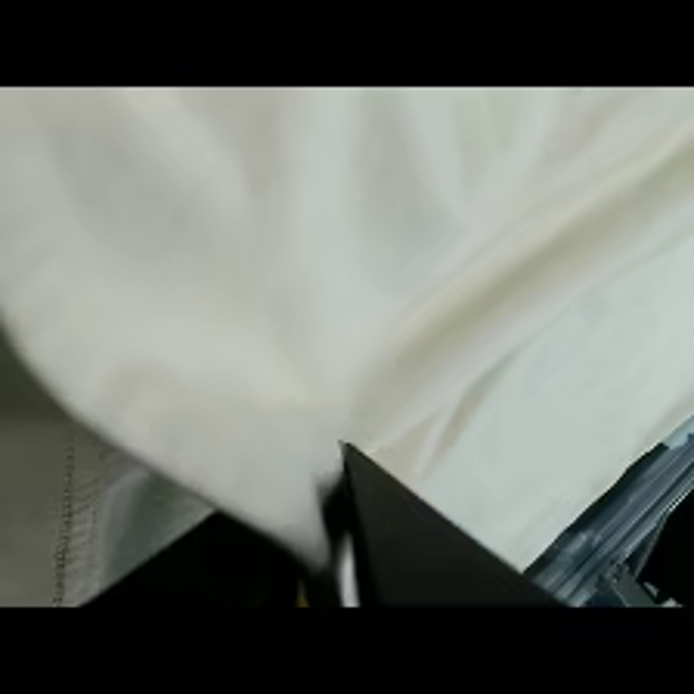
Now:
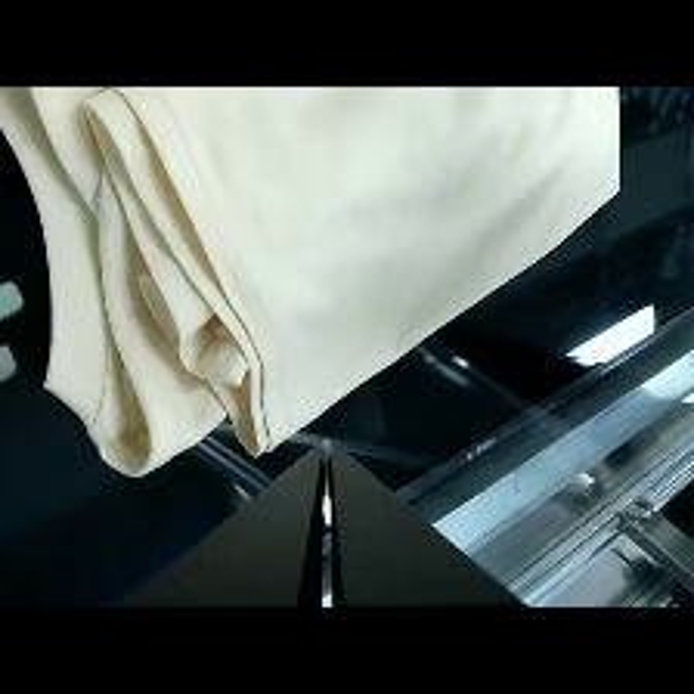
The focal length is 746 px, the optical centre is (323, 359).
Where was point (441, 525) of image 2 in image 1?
hidden
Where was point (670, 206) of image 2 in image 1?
out of view
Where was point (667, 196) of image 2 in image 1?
out of view
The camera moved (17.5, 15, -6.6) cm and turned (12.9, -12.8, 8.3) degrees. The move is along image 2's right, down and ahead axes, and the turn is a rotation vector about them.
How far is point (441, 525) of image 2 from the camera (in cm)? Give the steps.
Match in image 1: hidden, so can't triangulate
Depth: about 48.4 cm
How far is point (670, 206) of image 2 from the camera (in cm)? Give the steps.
Match in image 1: out of view, so can't triangulate
Depth: about 55.4 cm
